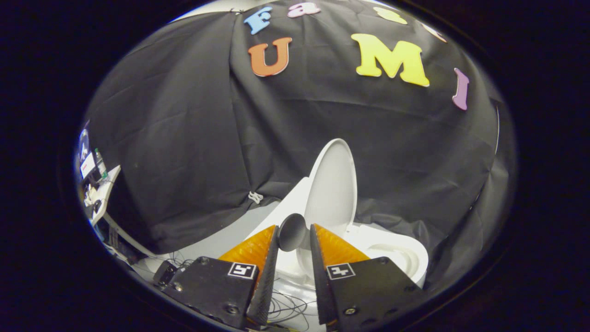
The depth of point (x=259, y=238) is 11.3 cm.
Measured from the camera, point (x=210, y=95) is 85.9 cm away.
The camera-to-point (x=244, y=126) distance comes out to 116.1 cm.
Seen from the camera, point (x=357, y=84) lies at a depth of 65.9 cm.
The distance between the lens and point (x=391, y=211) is 100.3 cm.
